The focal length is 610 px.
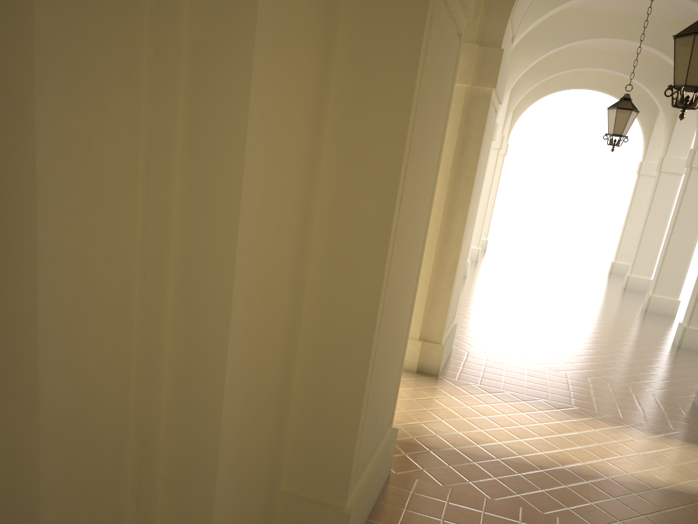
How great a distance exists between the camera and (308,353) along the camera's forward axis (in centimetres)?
370

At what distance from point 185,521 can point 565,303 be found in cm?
1361

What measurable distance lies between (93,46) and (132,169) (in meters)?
0.46

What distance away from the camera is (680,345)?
473 inches

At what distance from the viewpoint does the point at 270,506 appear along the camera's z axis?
146 inches

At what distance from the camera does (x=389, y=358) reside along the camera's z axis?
4246 millimetres

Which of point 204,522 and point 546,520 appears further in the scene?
point 546,520

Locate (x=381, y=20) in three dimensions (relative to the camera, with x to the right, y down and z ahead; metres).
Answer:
(0.17, -1.22, 3.38)

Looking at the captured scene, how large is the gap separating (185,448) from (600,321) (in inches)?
488

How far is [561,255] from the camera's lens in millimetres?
26797

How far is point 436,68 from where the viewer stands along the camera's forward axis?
3.86 m

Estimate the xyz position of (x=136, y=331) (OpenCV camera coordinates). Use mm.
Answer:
(-914, 299, 2607)

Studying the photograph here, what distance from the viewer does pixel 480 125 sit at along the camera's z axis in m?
7.64

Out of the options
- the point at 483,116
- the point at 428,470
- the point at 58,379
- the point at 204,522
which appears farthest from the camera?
the point at 483,116

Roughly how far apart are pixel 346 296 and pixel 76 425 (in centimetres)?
172

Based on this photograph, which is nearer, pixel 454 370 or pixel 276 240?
pixel 276 240

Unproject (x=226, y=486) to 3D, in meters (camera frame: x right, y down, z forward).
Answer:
(-0.62, 1.13, 2.96)

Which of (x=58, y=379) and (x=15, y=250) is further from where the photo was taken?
(x=58, y=379)

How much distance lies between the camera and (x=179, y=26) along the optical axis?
2.56m

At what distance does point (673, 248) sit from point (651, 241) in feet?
12.6

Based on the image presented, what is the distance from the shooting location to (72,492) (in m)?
2.33

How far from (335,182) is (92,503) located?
2073mm

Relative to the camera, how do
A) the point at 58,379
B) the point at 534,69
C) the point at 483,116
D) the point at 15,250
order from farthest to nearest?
the point at 534,69
the point at 483,116
the point at 58,379
the point at 15,250
